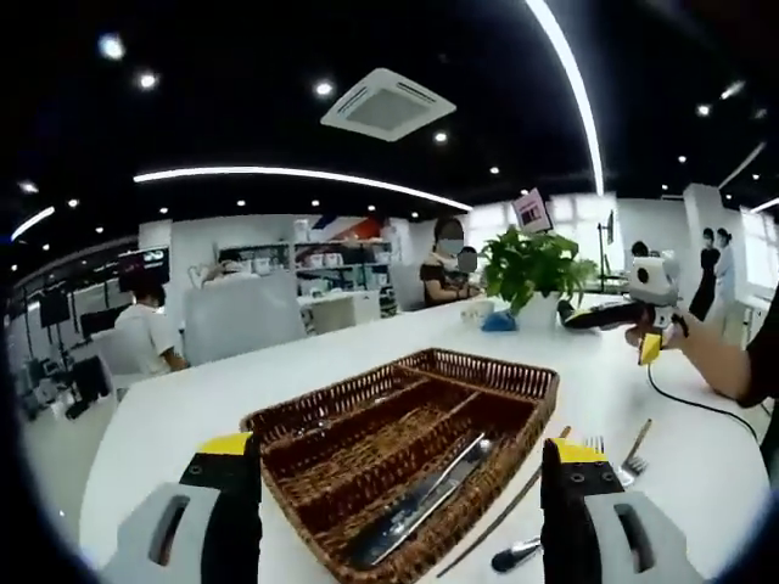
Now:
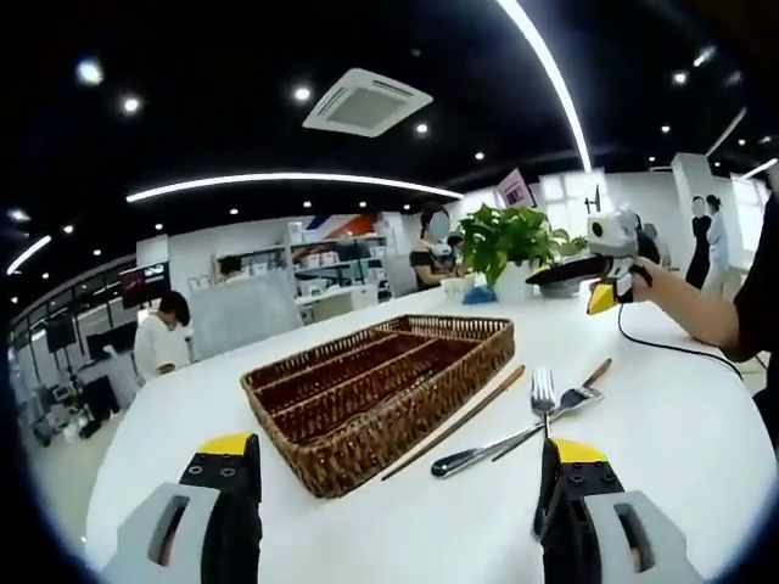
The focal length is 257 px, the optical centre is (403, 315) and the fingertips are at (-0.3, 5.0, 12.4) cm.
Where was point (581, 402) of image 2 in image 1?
[633, 477]
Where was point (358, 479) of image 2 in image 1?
[410, 579]
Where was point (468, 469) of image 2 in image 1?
[527, 562]
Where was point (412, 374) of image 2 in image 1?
[452, 434]
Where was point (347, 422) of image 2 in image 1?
[383, 498]
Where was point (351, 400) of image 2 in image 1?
[388, 477]
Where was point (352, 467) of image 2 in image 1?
[405, 569]
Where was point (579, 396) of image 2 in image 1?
[632, 470]
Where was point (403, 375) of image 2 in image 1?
[443, 437]
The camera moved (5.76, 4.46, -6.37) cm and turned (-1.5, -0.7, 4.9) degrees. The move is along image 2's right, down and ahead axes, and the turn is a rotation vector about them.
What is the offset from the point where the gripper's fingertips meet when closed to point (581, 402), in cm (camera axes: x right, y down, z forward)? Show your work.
In image 1: (633, 477)
Lens distortion: too large to triangulate
Depth by eye ≈ 19.1 cm
Right of the camera ≈ 16.8 cm
Down from the camera ≈ 8.2 cm
From the fingertips = (right, down, depth) - fingertips = (16.8, 8.2, 19.1) - (-0.3, 5.0, 12.4) = (17.1, 3.2, 6.7) cm
Between the fingers? no
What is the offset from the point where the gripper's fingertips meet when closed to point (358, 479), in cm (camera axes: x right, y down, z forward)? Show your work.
In image 1: (410, 579)
Lens distortion: too large to triangulate
Depth by eye ≈ 16.9 cm
Right of the camera ≈ -3.5 cm
Down from the camera ≈ 12.8 cm
From the fingertips = (right, down, depth) - fingertips = (-3.5, 12.8, 16.9) - (-0.3, 5.0, 12.4) = (-3.2, 7.8, 4.5) cm
Between the fingers? no
